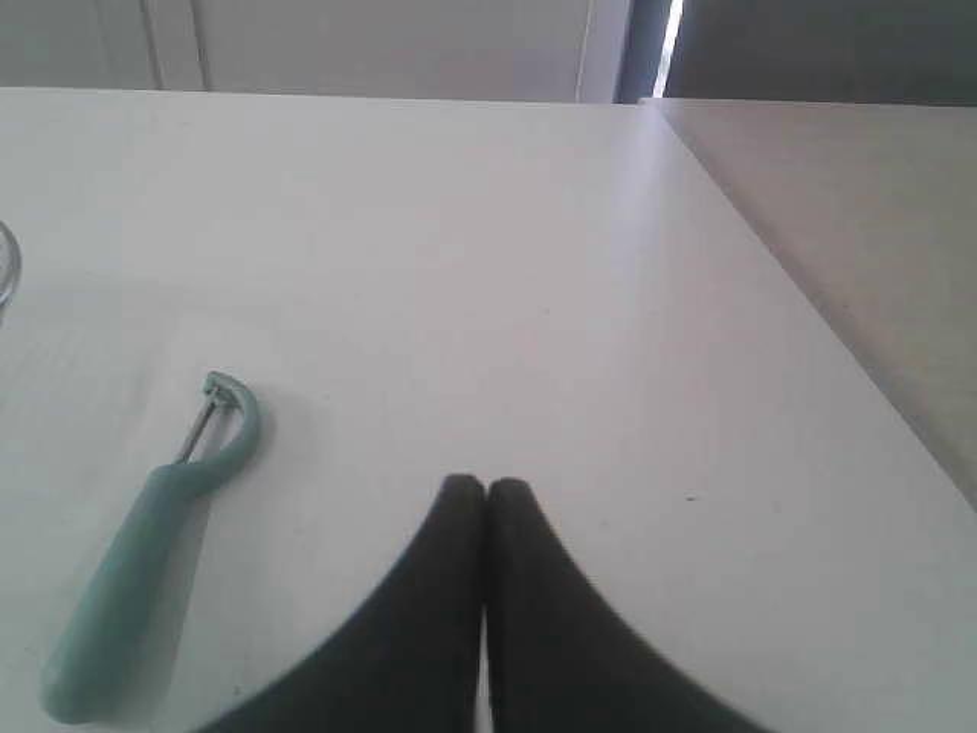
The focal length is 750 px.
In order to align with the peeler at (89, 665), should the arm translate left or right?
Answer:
left
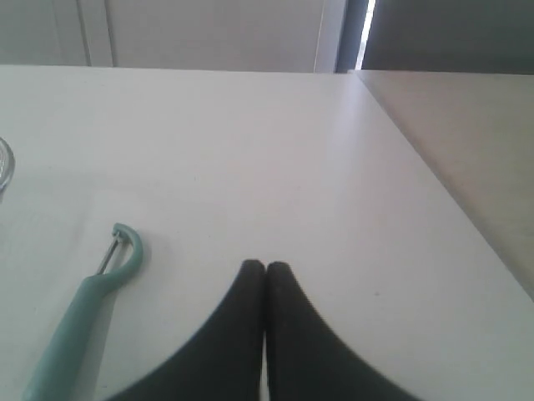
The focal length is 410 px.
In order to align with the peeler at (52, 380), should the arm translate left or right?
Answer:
left
